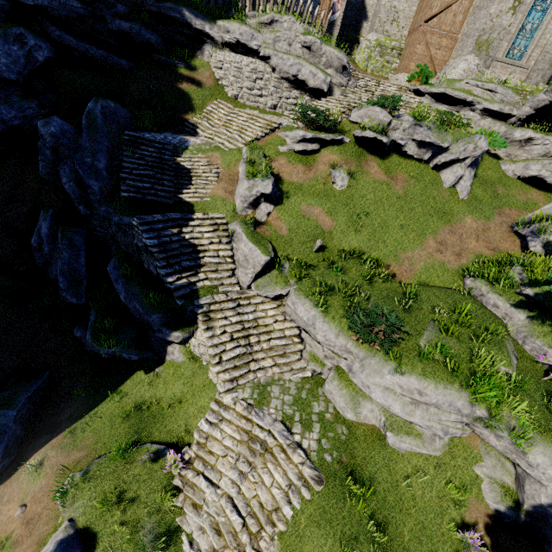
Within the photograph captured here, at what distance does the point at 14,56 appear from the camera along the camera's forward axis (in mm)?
11953

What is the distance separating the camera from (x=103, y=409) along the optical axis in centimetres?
1062

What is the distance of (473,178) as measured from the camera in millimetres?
16109

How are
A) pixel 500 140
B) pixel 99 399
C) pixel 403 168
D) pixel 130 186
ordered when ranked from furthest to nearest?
pixel 500 140 > pixel 403 168 > pixel 130 186 > pixel 99 399

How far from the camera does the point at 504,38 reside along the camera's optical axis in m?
18.3

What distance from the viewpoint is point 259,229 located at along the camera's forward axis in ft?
43.5

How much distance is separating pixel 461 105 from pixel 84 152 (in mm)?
23473

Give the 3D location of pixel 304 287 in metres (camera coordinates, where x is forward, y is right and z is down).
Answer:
(11.43, 1.16, 0.48)

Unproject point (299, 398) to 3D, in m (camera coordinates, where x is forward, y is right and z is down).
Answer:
(10.11, 0.87, 4.50)

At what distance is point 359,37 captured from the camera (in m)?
25.4

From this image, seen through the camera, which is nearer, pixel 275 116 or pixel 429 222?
pixel 429 222

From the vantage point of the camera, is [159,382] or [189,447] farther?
[159,382]

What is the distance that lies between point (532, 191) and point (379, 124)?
1167 centimetres

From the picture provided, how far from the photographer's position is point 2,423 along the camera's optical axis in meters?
9.41

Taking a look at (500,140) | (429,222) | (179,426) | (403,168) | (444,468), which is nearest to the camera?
(444,468)

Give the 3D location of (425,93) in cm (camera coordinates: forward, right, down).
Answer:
(2011, 1090, -1329)

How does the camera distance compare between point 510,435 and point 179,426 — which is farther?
point 179,426

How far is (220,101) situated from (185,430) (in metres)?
18.9

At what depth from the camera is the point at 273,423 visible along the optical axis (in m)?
9.12

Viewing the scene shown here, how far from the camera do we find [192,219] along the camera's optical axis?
41.9 feet

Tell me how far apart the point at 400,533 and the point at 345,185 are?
45.8 feet

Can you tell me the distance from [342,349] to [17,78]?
18254mm

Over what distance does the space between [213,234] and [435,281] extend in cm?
1081
